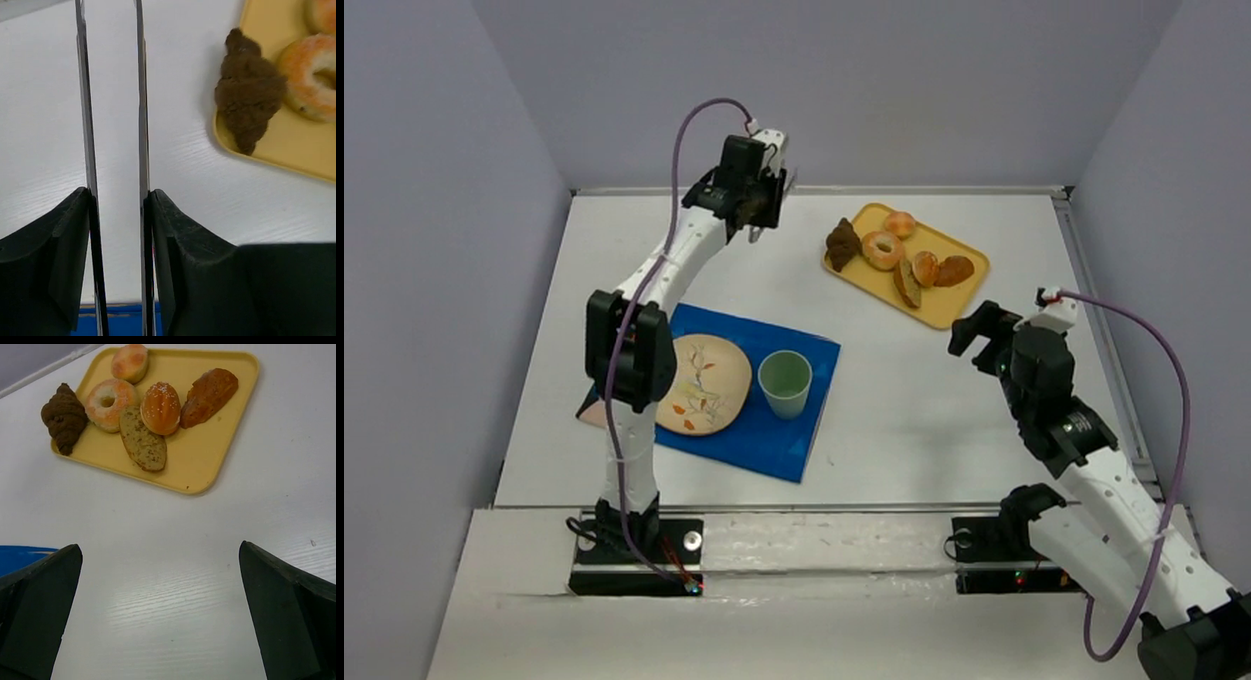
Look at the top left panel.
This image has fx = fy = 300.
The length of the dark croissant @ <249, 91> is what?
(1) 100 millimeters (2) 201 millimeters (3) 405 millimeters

(1)

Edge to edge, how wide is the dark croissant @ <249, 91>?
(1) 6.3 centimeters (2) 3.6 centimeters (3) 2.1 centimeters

(1)

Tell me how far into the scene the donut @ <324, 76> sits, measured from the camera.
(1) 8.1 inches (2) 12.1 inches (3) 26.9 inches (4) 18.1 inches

(2)

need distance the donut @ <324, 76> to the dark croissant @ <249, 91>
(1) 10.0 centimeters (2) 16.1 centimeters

(1)

